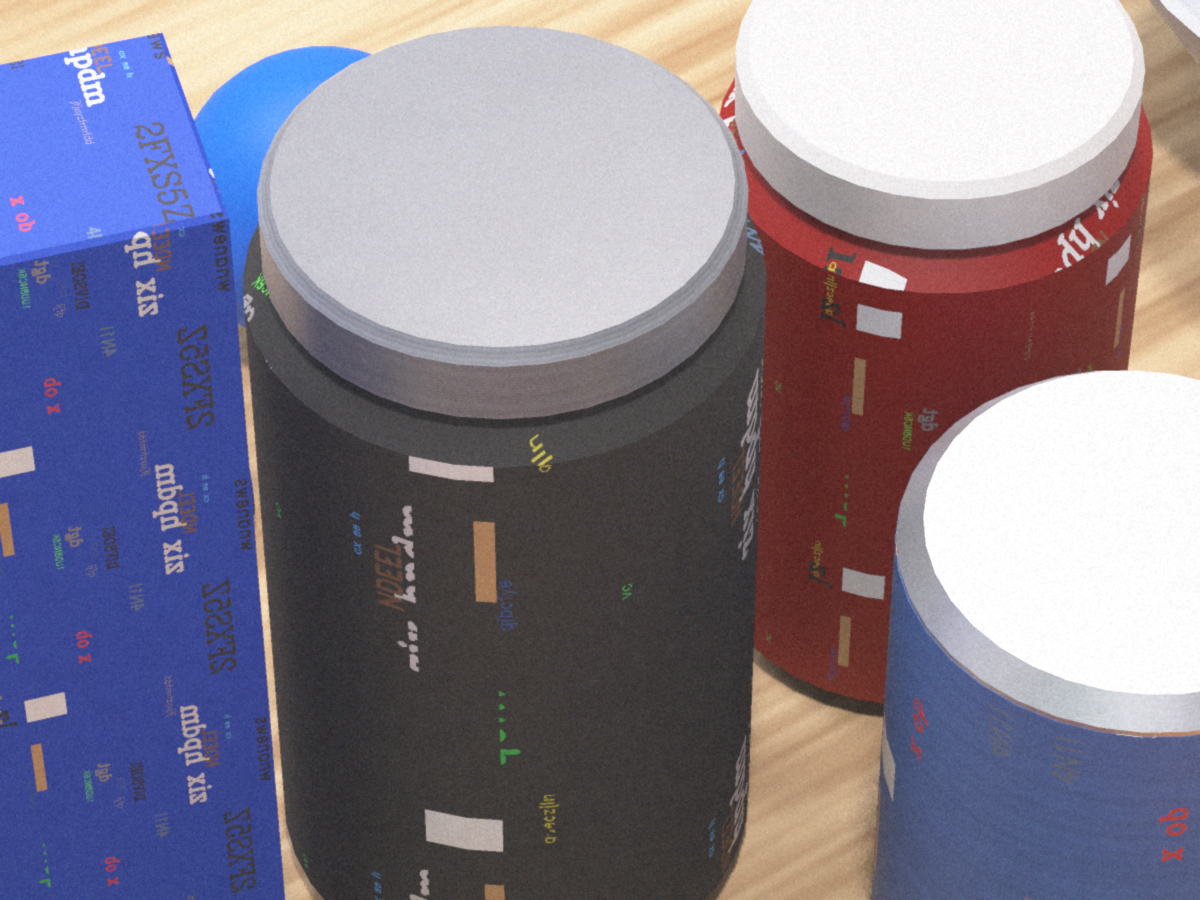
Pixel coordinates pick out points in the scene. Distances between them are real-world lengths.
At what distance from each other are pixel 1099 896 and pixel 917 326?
98mm

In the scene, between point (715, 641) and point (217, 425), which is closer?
point (217, 425)

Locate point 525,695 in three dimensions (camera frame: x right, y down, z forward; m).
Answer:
(-0.012, 0.038, 0.723)

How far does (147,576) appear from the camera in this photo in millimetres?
672

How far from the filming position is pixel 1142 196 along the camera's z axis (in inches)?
29.80

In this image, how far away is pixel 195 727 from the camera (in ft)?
2.294

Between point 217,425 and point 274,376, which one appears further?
point 274,376

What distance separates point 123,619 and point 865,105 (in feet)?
0.498

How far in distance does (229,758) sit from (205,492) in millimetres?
60

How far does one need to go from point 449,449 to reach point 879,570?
0.423 ft

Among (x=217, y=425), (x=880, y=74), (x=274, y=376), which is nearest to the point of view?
(x=217, y=425)

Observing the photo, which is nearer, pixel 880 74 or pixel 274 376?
pixel 274 376

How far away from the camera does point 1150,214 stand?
909mm

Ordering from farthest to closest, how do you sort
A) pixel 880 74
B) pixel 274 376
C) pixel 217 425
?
pixel 880 74 → pixel 274 376 → pixel 217 425

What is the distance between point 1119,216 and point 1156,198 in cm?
16.2

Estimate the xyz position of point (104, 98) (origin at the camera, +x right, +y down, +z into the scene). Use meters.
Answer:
(-0.068, -0.048, 0.641)

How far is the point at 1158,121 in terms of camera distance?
927 mm

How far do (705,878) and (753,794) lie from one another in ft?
0.103

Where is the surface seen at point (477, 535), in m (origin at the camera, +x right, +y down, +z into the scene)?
(-0.018, 0.013, 0.696)

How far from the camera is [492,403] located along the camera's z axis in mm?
679

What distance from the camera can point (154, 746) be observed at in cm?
69.9

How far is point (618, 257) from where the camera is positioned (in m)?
0.686

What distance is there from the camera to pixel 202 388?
2.126 ft
